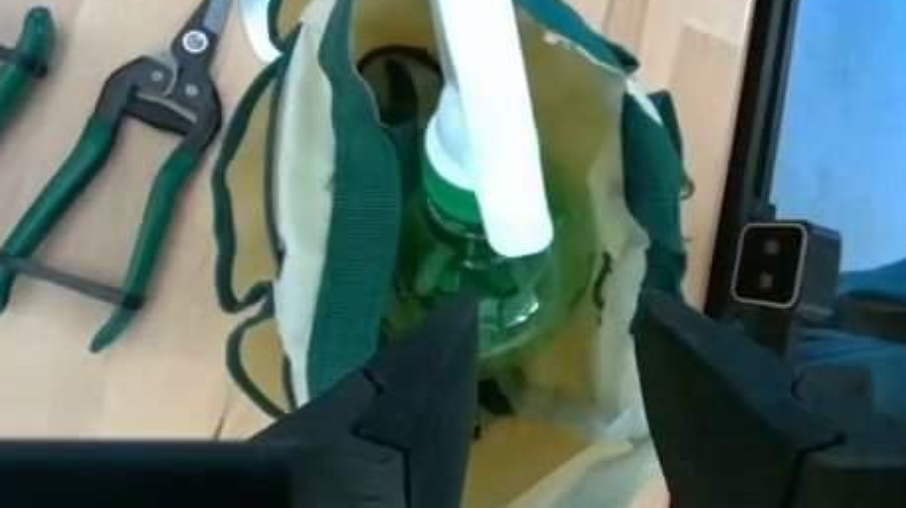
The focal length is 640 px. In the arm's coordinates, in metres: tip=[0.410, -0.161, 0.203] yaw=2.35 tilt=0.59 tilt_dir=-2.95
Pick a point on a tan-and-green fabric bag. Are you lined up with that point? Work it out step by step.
Tan-and-green fabric bag: at (317, 220)
Spot straight below the gripper: (367, 303)
Offset right in the picture ≈ -0.034 m
Offset up in the picture ≈ 0.024 m
Picture right, in the arm's axes = (cos(yaw), sin(yaw)) = (cos(2.35), sin(2.35)) = (-0.703, 0.711)
Picture up, in the arm's axes = (-sin(yaw), cos(yaw)) = (-0.711, -0.703)
Move = offset right × picture right + offset up × picture up = -0.034 × (-0.703, 0.711) + 0.024 × (-0.711, -0.703) = (0.007, -0.041) m
Goal = tip + move = (0.410, -0.161) + (0.007, -0.041) = (0.417, -0.202) m
Distance to move = √(0.007² + (-0.041)²) = 0.042 m
Lined up (within 0.02 m)? 0.042 ≥ 0.02, so no
